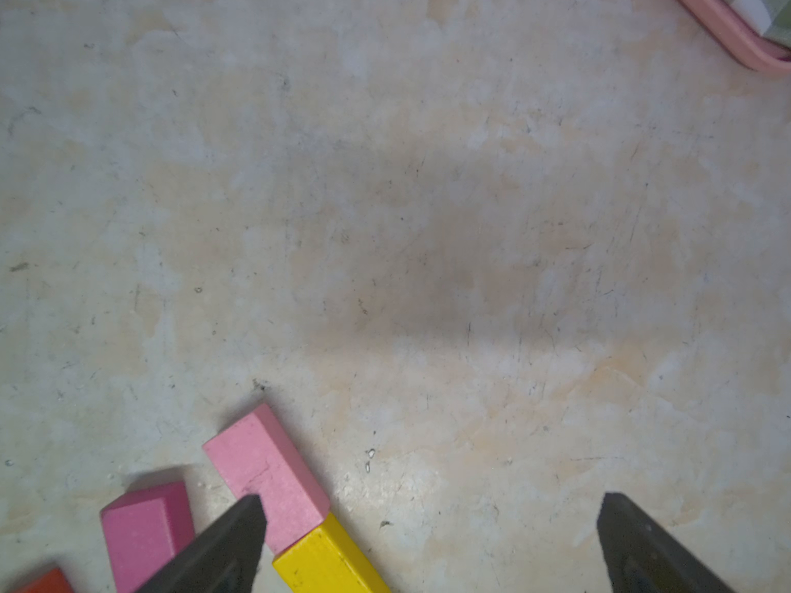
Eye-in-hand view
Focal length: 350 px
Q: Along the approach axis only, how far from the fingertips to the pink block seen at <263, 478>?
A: 1.7 in
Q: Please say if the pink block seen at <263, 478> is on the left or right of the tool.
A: left
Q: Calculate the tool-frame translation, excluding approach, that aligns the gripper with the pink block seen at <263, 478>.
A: 3.2 in left, 2.0 in down
